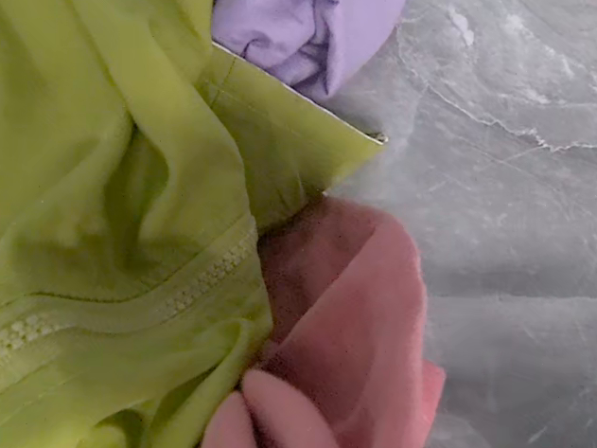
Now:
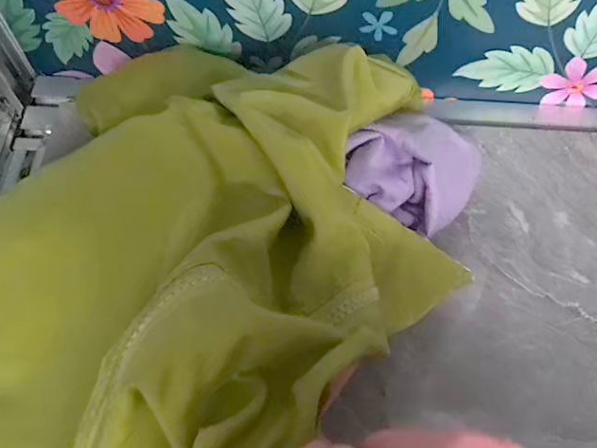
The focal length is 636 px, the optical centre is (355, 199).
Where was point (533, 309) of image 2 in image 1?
[478, 141]
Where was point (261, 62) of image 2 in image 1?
out of view
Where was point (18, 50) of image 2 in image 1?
out of view
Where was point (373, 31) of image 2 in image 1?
out of view
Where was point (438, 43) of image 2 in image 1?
out of view
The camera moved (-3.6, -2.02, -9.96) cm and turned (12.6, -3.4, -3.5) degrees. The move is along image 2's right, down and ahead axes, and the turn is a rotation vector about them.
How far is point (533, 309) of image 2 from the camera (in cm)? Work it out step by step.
Same point in image 1: (478, 141)
Lens distortion: small, but non-square pixels can throw off triangulation
Estimated depth ≈ 44.3 cm
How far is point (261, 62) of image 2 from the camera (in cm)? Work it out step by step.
Same point in image 1: out of view, so can't triangulate
Estimated depth ≈ 52.2 cm
